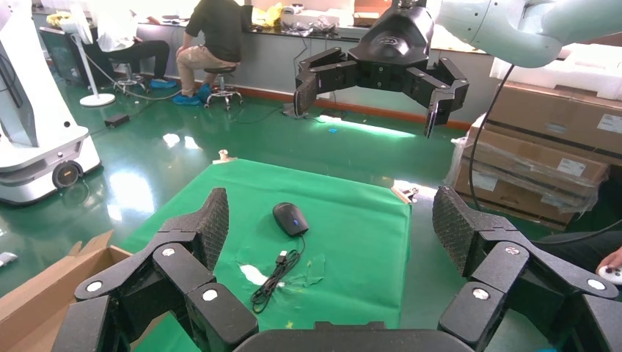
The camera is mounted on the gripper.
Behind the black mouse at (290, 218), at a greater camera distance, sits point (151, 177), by one hundred twenty-nine centimetres.
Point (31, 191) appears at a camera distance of one hundred sixty-six centimetres.
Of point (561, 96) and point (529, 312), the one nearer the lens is point (529, 312).
